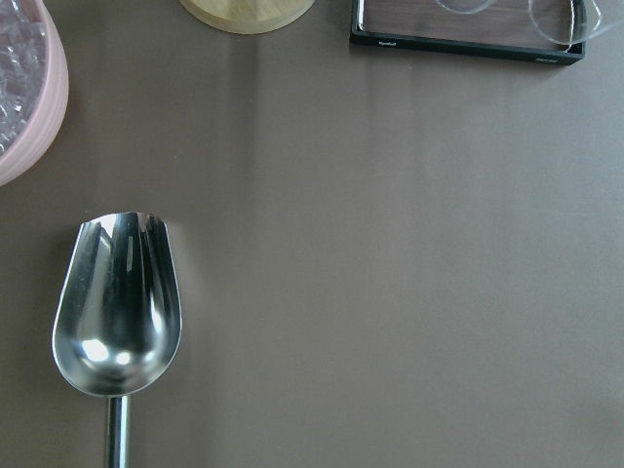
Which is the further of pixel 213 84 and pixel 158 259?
pixel 213 84

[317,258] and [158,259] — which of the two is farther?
[317,258]

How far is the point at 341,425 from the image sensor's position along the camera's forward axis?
0.393 m

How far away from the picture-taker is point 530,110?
0.421 m

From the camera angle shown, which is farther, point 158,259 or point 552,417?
point 552,417

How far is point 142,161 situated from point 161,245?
0.080m

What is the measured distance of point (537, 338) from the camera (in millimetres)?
408

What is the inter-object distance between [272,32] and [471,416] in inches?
15.31

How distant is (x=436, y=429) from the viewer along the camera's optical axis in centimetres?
39.8

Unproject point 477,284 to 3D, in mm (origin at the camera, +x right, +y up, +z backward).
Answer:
(148, -47, -408)

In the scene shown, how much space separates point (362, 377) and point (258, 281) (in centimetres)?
12.4

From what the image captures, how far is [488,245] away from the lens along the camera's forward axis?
41.0 centimetres

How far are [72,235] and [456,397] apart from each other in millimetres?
365

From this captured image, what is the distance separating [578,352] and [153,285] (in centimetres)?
38.0

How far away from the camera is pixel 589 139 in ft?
1.385

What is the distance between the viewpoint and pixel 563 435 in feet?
1.326

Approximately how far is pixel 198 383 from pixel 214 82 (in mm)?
265

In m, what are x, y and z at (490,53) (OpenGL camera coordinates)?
(0.164, 0.165, -0.415)

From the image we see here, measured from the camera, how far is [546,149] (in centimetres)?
41.9

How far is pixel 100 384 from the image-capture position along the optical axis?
0.344m

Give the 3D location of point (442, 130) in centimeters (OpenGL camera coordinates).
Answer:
(11.8, 9.4, -41.4)
